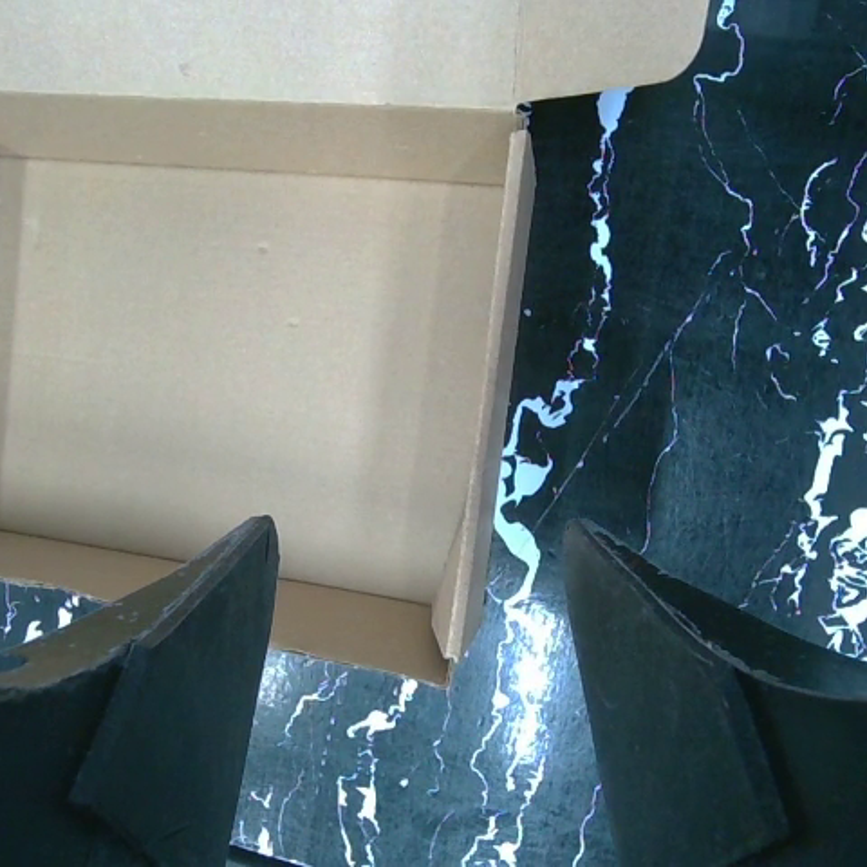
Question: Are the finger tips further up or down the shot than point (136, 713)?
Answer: The finger tips are further up in the shot.

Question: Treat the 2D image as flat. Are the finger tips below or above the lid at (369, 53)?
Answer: The finger tips appear below the lid at (369, 53) in the 2D image.

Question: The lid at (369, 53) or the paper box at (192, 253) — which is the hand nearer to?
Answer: The closer one is the lid.

